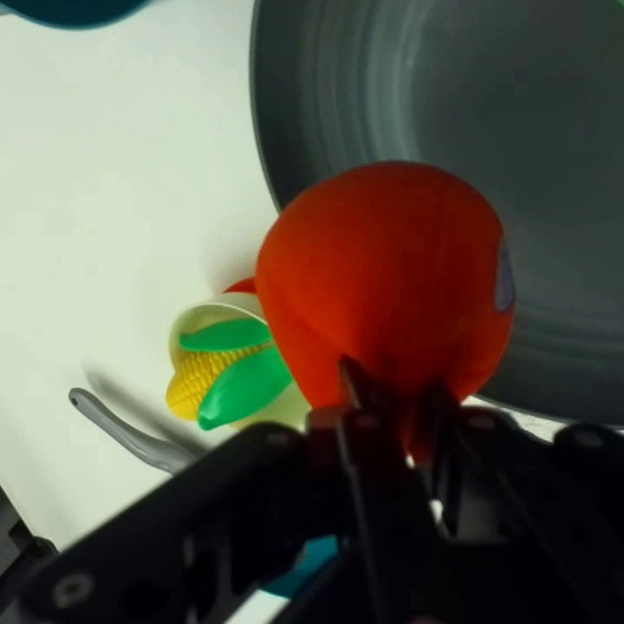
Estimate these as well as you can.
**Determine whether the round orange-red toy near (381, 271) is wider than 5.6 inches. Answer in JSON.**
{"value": false}

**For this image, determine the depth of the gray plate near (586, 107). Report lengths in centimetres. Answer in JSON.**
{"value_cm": 21.9}

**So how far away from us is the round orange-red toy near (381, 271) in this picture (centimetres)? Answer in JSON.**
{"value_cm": 14.7}

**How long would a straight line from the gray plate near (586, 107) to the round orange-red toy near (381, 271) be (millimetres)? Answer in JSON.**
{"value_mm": 126}

